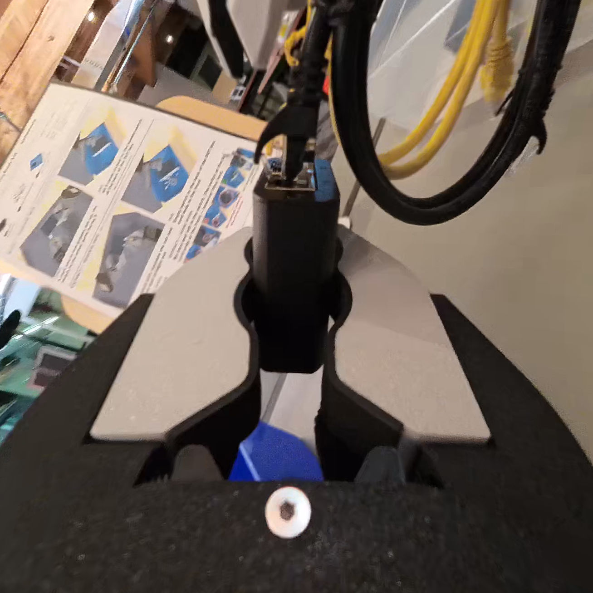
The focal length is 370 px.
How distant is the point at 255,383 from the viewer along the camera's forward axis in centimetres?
7.5

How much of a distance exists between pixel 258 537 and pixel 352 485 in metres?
0.01

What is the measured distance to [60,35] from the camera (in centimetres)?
424.7

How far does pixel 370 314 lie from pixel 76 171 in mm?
566

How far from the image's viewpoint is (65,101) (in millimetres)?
535

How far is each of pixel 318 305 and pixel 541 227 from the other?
0.721 ft

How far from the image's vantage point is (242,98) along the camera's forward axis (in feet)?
13.23

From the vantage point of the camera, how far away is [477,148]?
1.070 ft

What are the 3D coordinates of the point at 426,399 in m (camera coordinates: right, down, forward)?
(0.024, 0.018, 0.071)

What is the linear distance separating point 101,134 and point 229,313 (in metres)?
0.55

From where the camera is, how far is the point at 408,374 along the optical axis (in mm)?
75

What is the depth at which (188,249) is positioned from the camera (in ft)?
1.52

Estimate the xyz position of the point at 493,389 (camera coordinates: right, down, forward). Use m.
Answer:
(0.037, 0.017, 0.072)

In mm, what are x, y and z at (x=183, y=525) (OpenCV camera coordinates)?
(-15, 29, 51)

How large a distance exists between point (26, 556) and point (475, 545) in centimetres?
5.8

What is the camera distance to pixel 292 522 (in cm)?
5.5

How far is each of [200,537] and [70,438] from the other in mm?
30

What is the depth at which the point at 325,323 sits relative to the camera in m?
0.10
